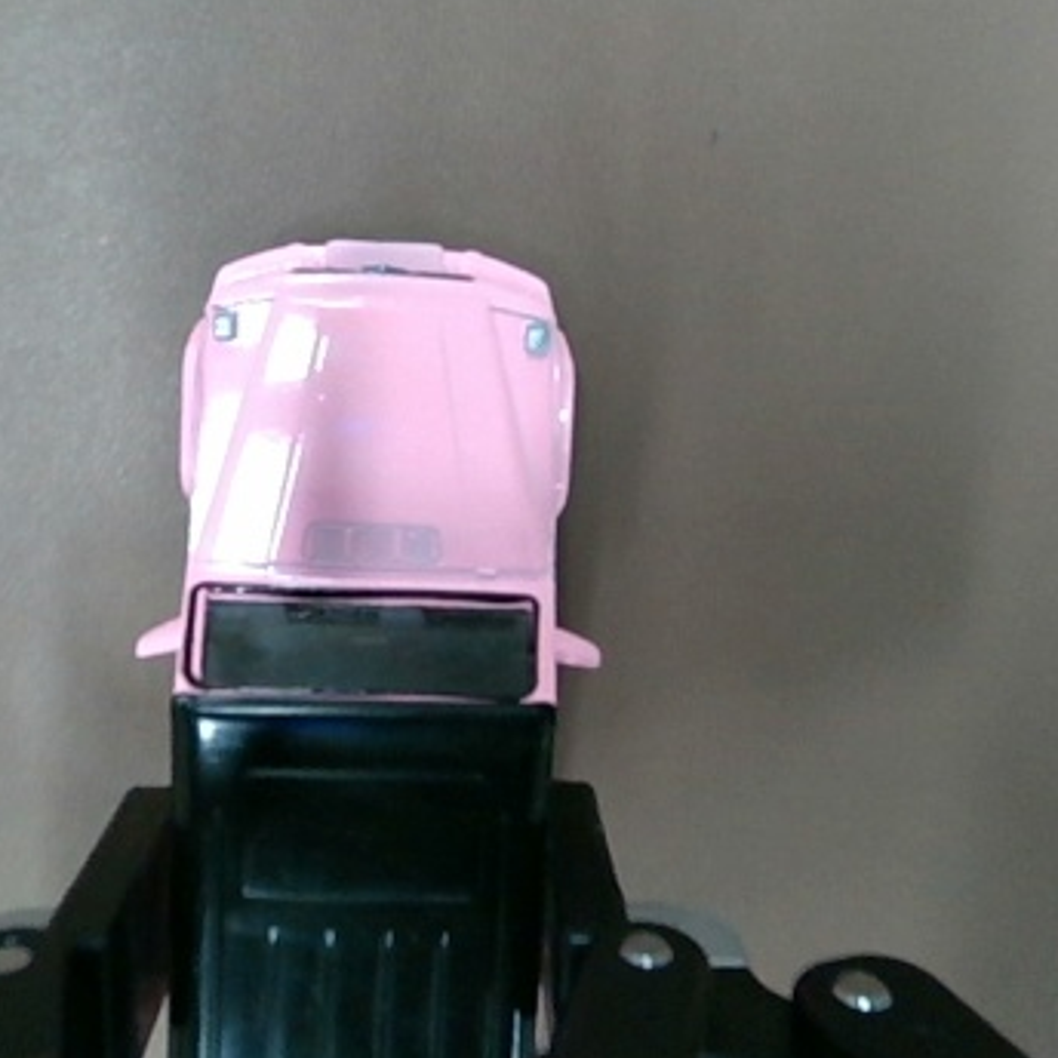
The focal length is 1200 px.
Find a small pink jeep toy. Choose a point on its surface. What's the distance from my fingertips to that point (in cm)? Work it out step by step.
Where the fingertips would meet: pixel (356, 845), depth ≈ 16.4 cm
Small pink jeep toy: pixel (376, 389), depth ≈ 14.3 cm
Forward = object depth − fingertip depth = 14.3 − 16.4 = -2.1 cm
Right of the fingertips ≈ 0.4 cm
Down from the fingertips ≈ -6.3 cm
Distance = √(forward² + right² + down²) = √((-2.1)² + 0.4² + (-6.3)²) = 6.7 cm
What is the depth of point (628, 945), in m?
0.12
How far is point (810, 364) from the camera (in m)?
0.19
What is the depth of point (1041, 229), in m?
0.19
